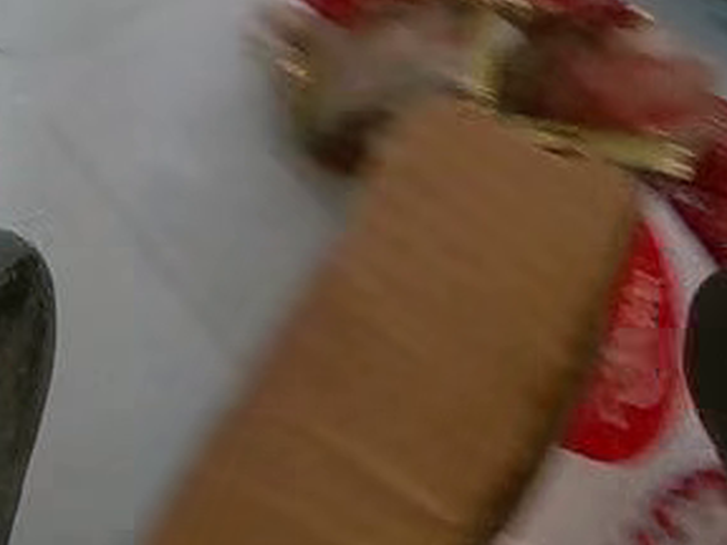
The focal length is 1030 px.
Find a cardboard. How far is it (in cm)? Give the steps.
Pixel: (321, 541)
Edge pixels: (257, 373), (516, 503)
Apparent size = sqrt((516 - 257)**2 + (503 - 373)**2) = 290 px
Physical size ~ 3.4 cm
Depth = focal length * physical size / apparent size = 1030 * 3.4 / 290 = 12.1 cm
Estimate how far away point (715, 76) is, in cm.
21.3
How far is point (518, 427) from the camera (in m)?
0.121
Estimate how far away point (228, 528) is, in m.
0.114
